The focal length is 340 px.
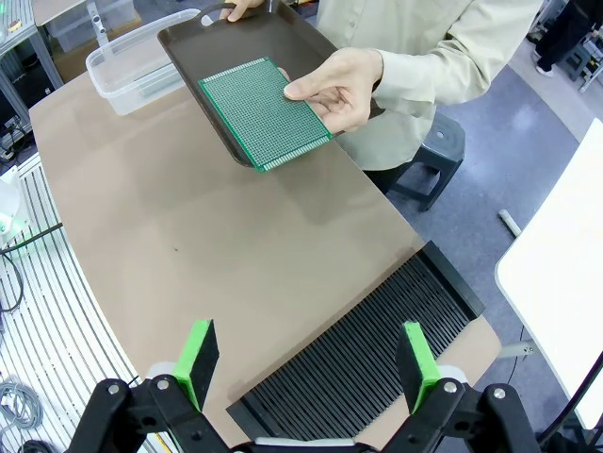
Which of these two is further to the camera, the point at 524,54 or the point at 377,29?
the point at 524,54

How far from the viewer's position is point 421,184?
5.810ft

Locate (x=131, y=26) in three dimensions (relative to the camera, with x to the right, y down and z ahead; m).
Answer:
(-0.957, -1.172, 1.476)

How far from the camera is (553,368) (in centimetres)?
59.7

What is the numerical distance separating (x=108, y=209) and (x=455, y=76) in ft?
2.265

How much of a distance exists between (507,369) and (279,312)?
159.3 centimetres

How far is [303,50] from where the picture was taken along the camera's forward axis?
0.576 m

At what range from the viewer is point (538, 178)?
197.9 centimetres

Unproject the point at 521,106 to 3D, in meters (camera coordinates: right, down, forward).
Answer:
(1.822, -1.071, 2.243)

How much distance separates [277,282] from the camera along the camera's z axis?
0.610 m

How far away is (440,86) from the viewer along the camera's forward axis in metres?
0.464

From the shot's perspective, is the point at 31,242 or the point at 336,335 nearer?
the point at 336,335

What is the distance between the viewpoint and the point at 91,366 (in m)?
0.617

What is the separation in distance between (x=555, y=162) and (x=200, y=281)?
2.713m

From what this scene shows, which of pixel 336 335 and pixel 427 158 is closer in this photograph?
pixel 336 335

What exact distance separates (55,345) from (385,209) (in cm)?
82.2

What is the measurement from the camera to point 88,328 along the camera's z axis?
2.112 feet

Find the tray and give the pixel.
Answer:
[203,42]
